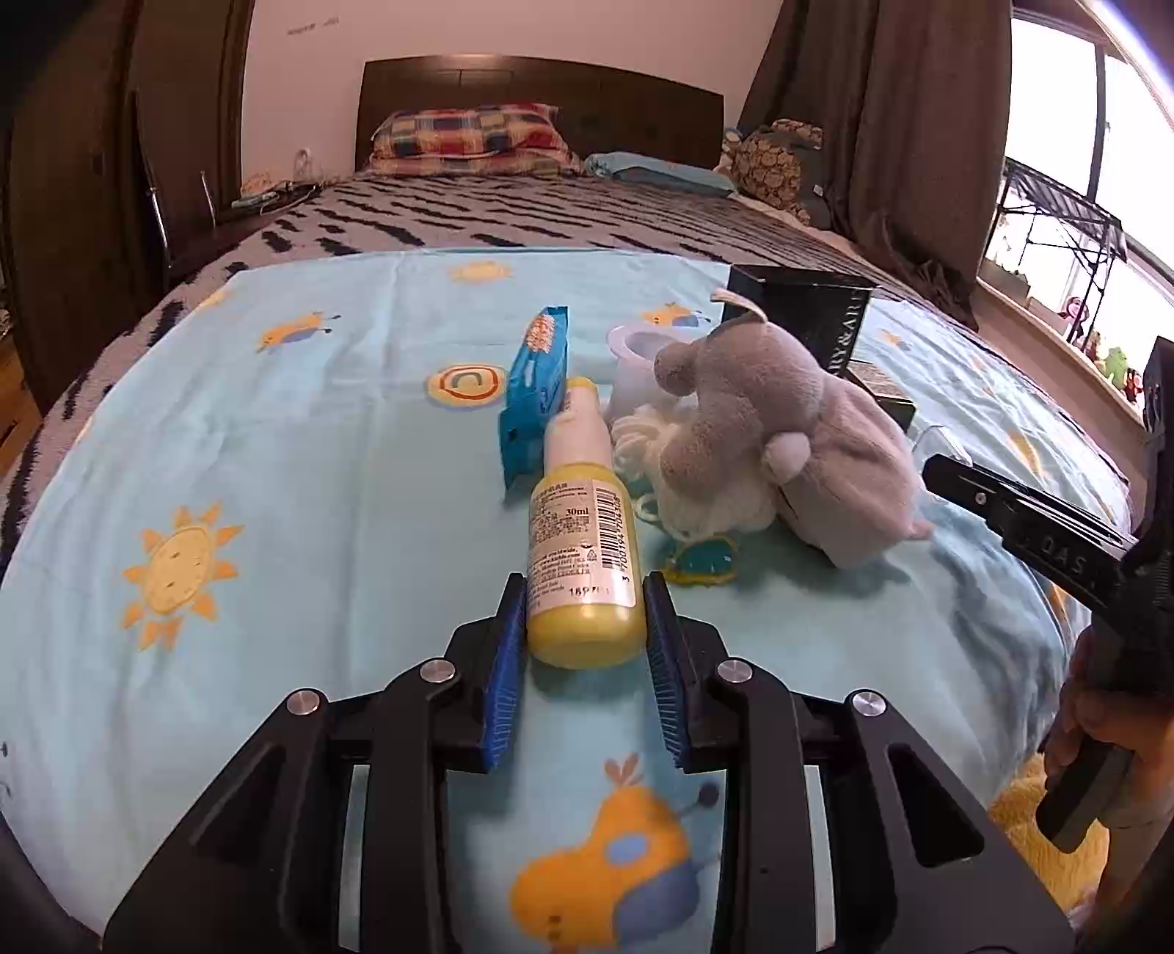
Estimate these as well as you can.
If you flipped this picture across its vertical axis, on which side of the grey plush elephant would the yellow bottle at 585,617 be: left or right? Return JSON. Answer: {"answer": "right"}
If this photo were mirrored horizontally, would the yellow bottle at 585,617 appear to the right or left of the grey plush elephant? Return JSON. Answer: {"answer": "right"}
